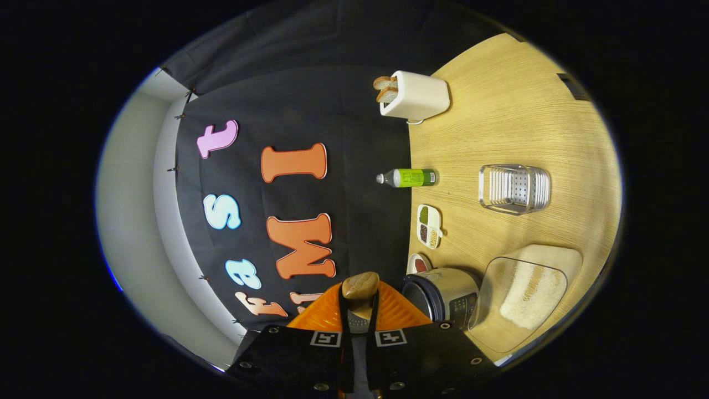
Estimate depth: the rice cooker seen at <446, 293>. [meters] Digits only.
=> 0.295
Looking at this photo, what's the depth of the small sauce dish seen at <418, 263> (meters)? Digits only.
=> 0.683
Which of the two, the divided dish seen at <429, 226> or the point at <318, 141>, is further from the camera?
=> point at <318, 141>
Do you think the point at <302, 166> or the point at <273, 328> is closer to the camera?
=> point at <273, 328>
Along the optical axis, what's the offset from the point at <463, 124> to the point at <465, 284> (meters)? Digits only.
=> -0.079
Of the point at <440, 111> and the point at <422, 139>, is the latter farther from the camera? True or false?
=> True.
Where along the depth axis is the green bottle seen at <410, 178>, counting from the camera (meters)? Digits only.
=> 0.531
